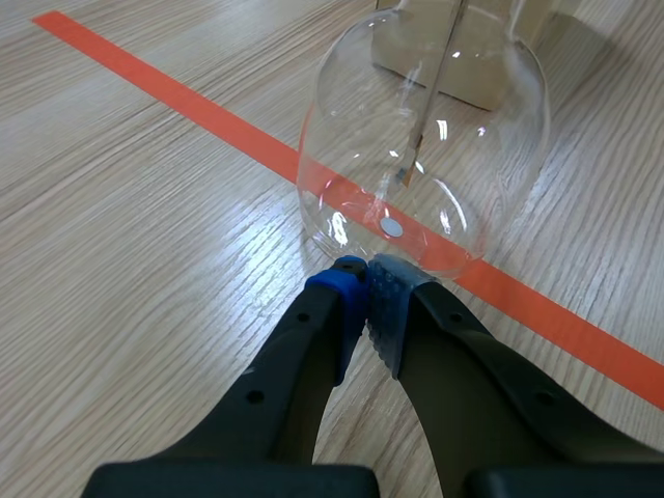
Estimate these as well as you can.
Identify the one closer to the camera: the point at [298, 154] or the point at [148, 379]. The point at [148, 379]
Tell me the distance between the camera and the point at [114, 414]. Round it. 0.15 m
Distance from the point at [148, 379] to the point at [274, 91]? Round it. 0.18 m
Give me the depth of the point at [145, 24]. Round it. 0.29 m
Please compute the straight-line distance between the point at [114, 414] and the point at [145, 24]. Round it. 0.27 m
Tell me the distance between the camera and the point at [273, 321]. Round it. 0.17 m
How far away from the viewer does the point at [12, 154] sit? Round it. 0.21 m
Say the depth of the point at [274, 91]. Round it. 0.25 m
